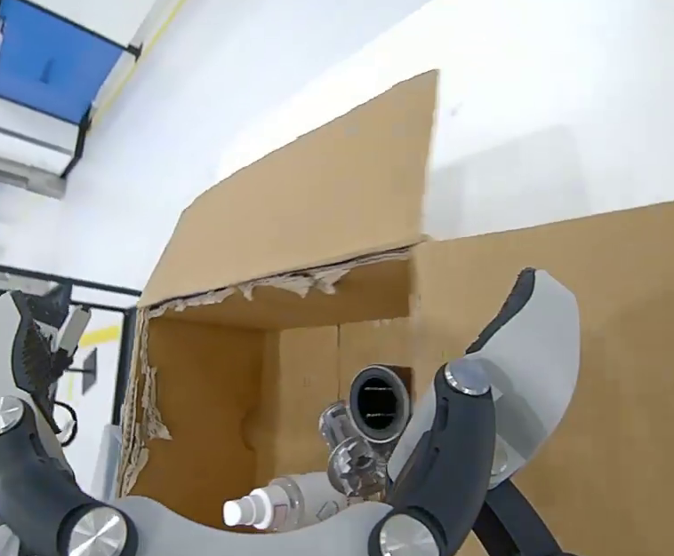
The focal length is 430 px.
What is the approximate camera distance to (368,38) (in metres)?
1.437

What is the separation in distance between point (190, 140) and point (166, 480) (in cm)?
225.7

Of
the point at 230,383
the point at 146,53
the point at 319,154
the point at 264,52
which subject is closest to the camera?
the point at 319,154

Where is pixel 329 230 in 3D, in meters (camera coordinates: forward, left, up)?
(0.235, 0.008, 0.025)

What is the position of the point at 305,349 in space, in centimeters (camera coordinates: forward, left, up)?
(44.2, 3.9, -7.4)

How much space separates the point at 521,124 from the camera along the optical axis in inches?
13.38

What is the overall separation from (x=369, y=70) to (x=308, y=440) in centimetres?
39.0

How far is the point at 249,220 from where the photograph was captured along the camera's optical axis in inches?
11.93

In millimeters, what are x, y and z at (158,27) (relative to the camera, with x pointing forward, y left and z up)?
(3133, 1454, 2023)

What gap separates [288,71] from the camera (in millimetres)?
1749

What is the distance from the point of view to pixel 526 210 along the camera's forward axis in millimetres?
328

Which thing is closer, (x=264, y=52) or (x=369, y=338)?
(x=369, y=338)

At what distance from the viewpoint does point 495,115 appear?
35.6 centimetres

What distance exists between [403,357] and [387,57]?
30.9cm

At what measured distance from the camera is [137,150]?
286.9cm

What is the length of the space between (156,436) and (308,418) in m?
0.142

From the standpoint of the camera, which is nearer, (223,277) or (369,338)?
(223,277)

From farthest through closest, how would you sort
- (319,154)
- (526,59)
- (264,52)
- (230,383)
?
(264,52), (230,383), (526,59), (319,154)

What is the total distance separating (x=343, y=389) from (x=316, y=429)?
0.051 meters

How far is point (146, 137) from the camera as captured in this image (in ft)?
9.148

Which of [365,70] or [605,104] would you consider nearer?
[605,104]

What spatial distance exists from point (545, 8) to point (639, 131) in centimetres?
13.2

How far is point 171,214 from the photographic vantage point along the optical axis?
228.4 centimetres
